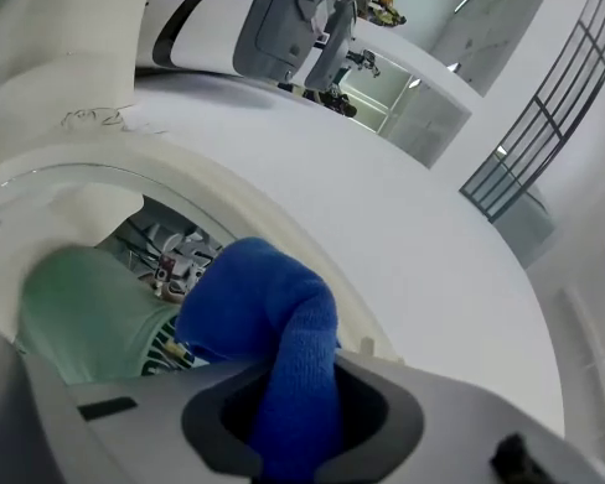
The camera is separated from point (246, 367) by 8 cm.
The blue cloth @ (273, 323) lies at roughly 10 cm from the camera.
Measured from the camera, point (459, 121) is 152 cm away.
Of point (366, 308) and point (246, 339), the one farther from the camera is point (366, 308).
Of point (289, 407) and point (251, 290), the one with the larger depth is point (251, 290).
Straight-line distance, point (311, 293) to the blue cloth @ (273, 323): 3 cm.
